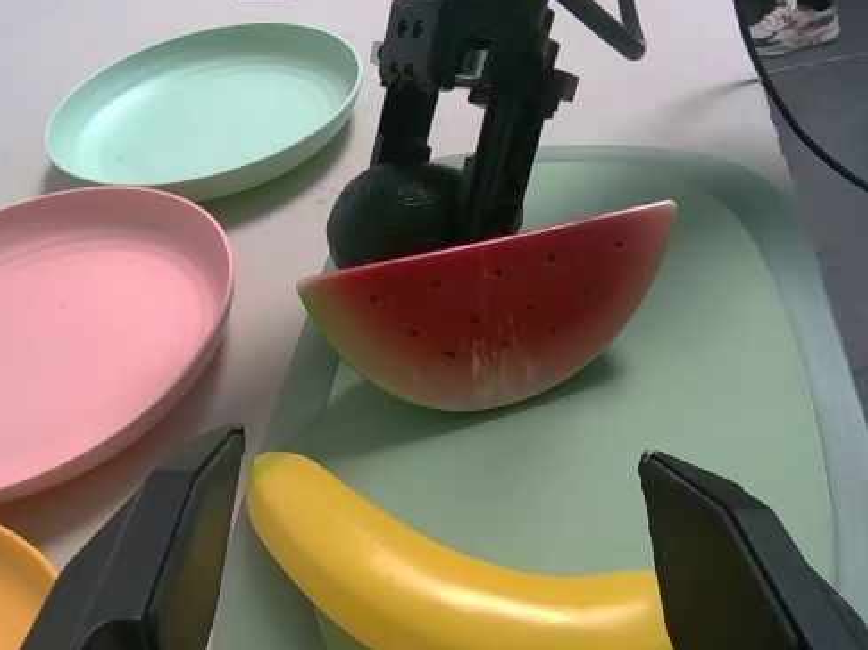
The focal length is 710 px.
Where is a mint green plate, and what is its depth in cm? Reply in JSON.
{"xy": [211, 111], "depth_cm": 46.8}
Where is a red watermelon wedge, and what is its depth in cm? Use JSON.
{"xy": [477, 325], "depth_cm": 24.9}
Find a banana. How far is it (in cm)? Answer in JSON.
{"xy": [504, 636], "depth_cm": 18.1}
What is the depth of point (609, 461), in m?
0.25
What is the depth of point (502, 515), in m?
0.24
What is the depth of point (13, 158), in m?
0.47
